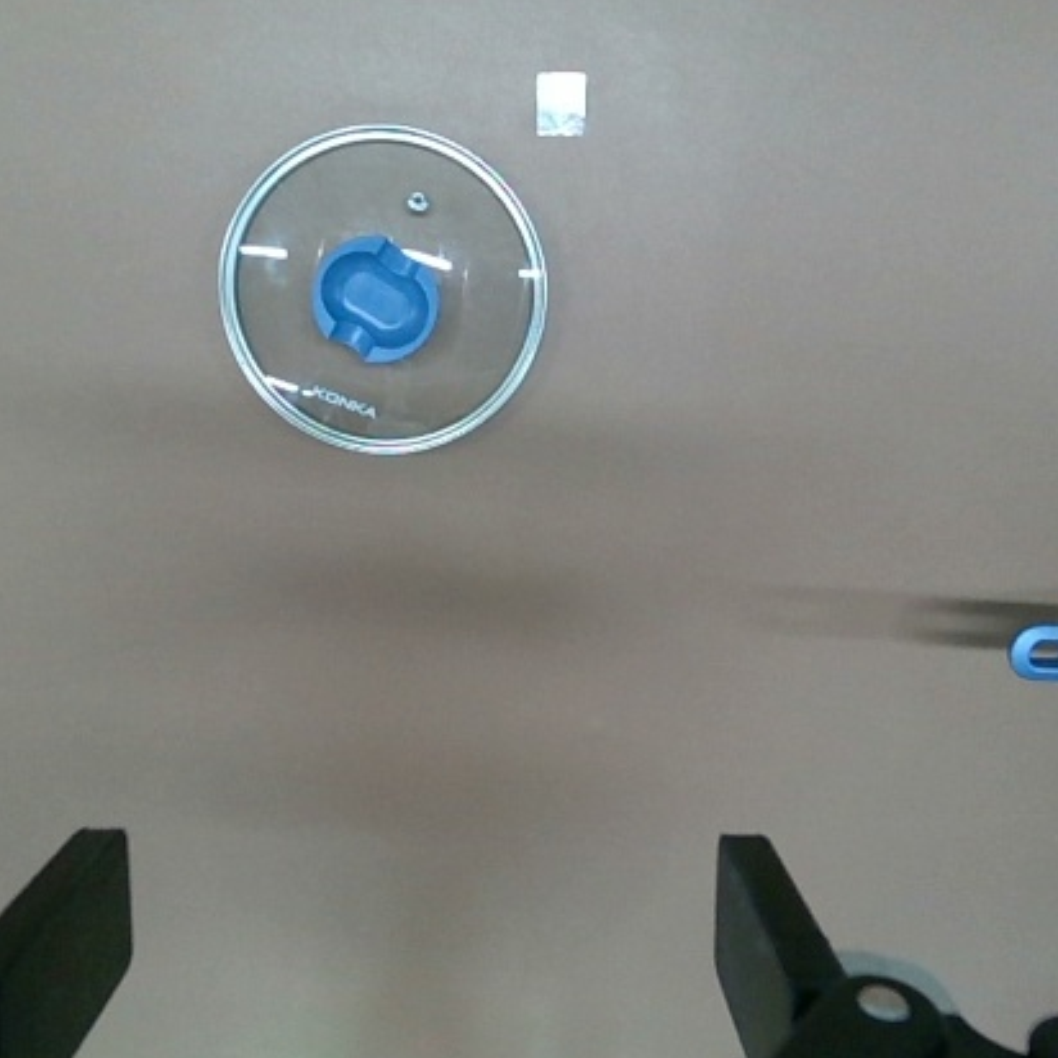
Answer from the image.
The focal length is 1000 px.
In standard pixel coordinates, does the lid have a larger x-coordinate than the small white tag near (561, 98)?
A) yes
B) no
B
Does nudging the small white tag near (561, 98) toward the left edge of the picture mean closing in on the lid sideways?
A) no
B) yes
B
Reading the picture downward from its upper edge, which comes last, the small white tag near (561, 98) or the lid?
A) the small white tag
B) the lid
B
